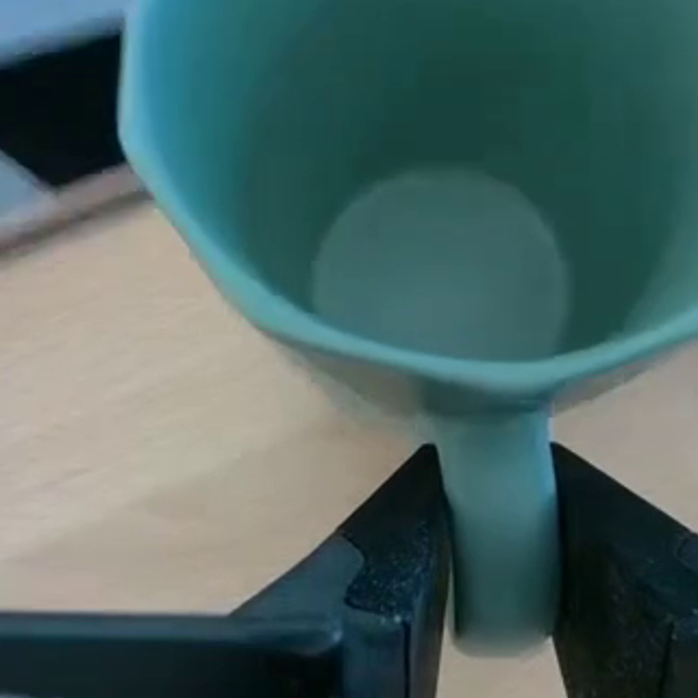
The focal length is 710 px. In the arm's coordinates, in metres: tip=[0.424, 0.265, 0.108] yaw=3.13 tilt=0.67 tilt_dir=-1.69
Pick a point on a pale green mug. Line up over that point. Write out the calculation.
Pale green mug: pixel (468, 231)
Where the gripper would land: (486, 469)
Gap right in the image ≈ -0.001 m
Gap up in the image ≈ 0.045 m
Image right, in the arm's axes = (cos(yaw), sin(yaw)) = (cos(3.13), sin(3.13)) = (-1.000, 0.012)
Image up, in the arm's axes = (-sin(yaw), cos(yaw)) = (-0.012, -1.000)
Move = gap right × image right + gap up × image up = -0.001 × (-1.000, 0.012) + 0.045 × (-0.012, -1.000) = (0.000, -0.045) m
New position = tip + move = (0.424, 0.265) + (0.000, -0.045) = (0.424, 0.220) m
Length of the move = √(0.000² + (-0.045)²) = 0.045 m
Lined up to begin with (within 0.02 m)? 0.045 ≥ 0.02, so no
